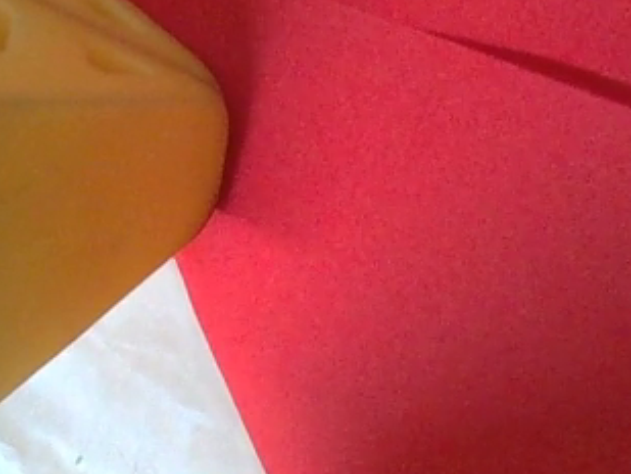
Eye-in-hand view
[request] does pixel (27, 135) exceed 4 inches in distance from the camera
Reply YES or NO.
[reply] NO
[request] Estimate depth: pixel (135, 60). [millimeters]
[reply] 73 millimeters, roughly.
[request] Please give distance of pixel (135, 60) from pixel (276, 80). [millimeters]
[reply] Straight line: 13 millimeters.
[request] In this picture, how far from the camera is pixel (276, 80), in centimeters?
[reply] I'd estimate 7.8 centimeters.
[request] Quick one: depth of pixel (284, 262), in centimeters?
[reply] Maybe 8.2 centimeters.
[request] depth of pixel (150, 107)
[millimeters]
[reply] Around 69 millimeters.
